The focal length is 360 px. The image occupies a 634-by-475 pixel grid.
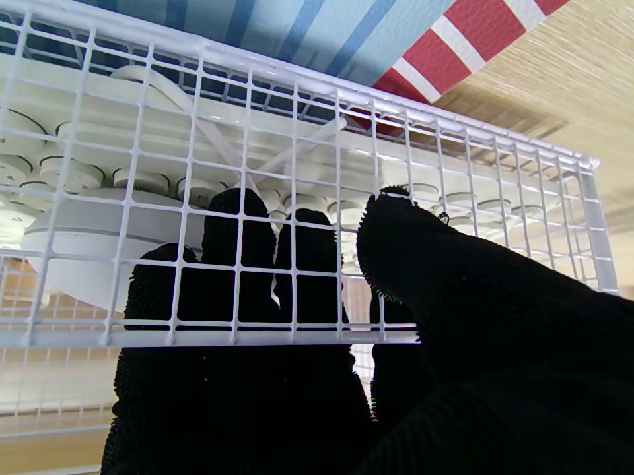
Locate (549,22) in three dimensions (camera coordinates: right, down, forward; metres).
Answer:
(0.073, -0.068, 0.107)

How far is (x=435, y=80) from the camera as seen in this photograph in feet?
0.423

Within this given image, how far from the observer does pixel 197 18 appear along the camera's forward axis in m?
0.112

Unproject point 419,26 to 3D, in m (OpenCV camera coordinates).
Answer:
(0.032, -0.066, 0.110)

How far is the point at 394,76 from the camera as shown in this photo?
12.7cm

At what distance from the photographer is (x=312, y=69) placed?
4.88 inches

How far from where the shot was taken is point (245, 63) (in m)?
0.112

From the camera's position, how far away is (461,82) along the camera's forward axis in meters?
0.133

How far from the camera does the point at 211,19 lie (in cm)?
11.2

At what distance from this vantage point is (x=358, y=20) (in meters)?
0.110

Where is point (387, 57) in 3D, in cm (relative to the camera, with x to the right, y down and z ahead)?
(2.4, -6.2, 12.2)

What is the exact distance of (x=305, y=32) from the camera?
0.377 feet

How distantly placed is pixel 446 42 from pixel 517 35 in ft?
0.073

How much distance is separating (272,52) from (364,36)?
3.0 cm

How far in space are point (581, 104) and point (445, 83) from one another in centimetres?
6.8
